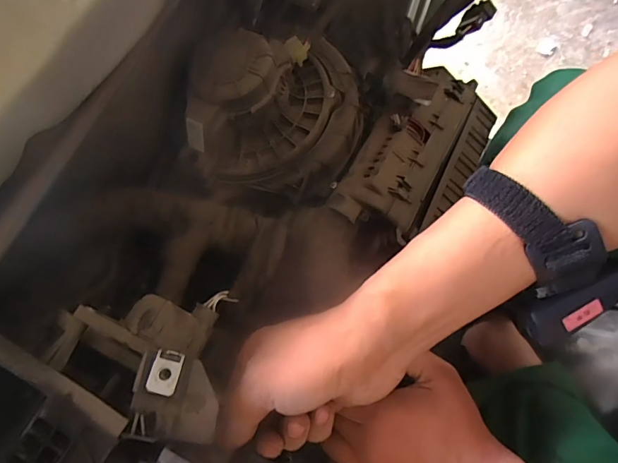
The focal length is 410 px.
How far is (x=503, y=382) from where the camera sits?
504 millimetres

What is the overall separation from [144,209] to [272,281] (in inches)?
5.62

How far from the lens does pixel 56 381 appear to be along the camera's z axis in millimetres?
221

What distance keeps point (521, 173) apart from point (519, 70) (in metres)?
1.729

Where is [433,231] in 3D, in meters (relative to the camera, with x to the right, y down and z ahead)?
(0.073, 0.000, 0.242)

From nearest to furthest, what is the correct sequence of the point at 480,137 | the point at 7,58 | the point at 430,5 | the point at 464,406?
1. the point at 7,58
2. the point at 464,406
3. the point at 480,137
4. the point at 430,5

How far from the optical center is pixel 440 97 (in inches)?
16.75

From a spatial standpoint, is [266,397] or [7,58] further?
[266,397]

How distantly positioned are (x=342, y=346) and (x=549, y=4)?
204.5cm

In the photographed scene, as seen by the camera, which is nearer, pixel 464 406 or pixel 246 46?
pixel 464 406

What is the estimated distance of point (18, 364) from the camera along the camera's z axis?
224 millimetres

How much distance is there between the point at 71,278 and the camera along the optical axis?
14.86 inches

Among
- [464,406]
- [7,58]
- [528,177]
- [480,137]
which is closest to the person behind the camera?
[7,58]

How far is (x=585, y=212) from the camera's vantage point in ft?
0.703

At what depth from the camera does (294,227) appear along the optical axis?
13.05 inches

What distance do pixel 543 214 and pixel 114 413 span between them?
9.79 inches

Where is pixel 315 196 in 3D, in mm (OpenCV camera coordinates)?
(7, -36, 430)

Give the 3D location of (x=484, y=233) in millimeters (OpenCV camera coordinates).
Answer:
(96, 1, 226)

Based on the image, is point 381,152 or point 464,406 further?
point 381,152

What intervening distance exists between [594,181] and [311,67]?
0.287 m

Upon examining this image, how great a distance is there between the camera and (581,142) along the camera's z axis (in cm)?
21.0

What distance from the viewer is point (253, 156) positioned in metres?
0.393

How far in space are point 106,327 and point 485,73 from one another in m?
1.811
